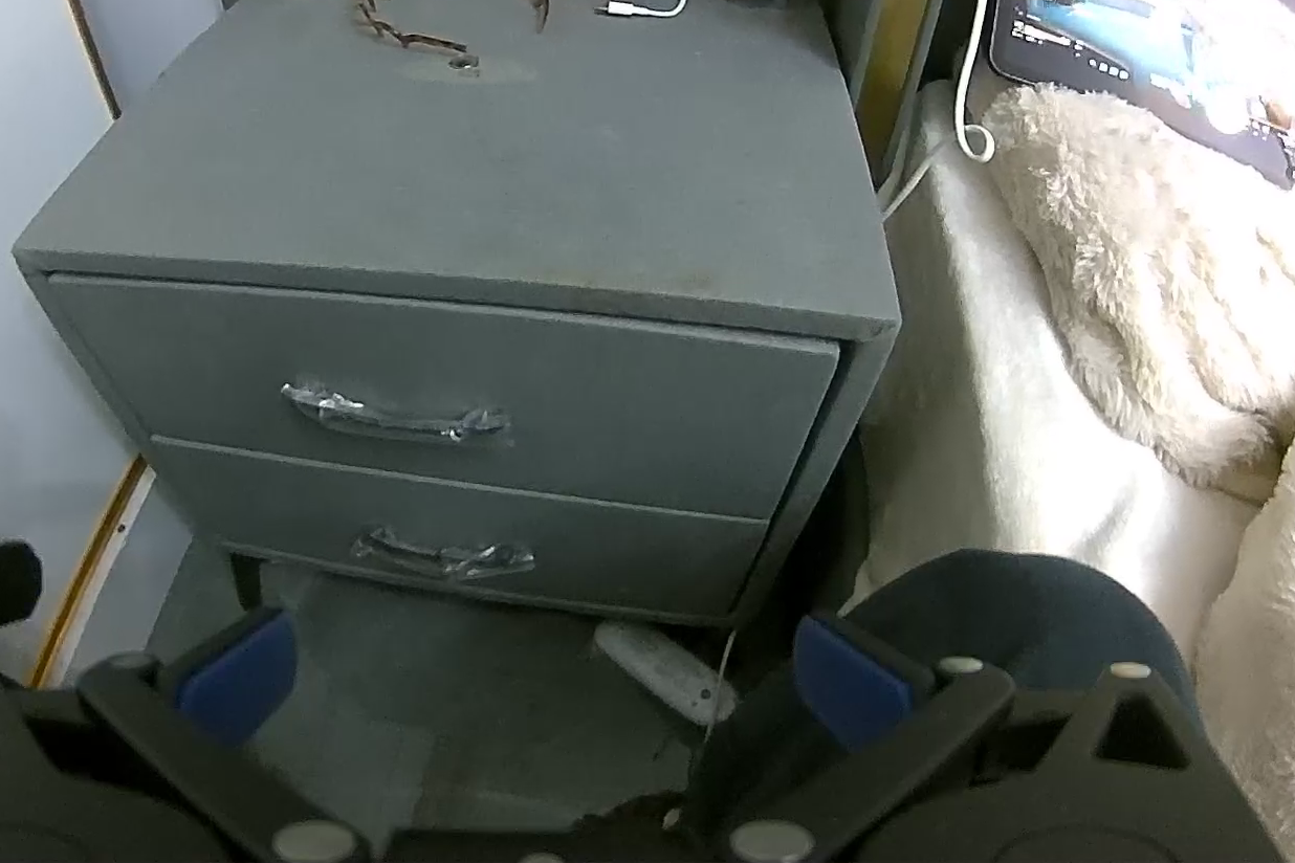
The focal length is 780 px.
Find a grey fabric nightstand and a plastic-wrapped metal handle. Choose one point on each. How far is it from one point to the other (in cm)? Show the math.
Grey fabric nightstand: pixel (547, 326), depth ≈ 35.5 cm
Plastic-wrapped metal handle: pixel (337, 412), depth ≈ 42.3 cm
Gap in the image plane ≈ 12.1 cm
Depth gap = 42.3 - 35.5 = 6.8 cm
Distance = sqrt(gap in the image plane^2 + depth gap^2) = sqrt(12.1^2 + 6.8^2) = 13.9 cm
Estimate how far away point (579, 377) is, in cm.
38.1
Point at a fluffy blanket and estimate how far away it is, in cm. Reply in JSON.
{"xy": [1205, 288], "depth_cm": 26.9}
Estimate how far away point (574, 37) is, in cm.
47.1
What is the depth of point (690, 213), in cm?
36.0
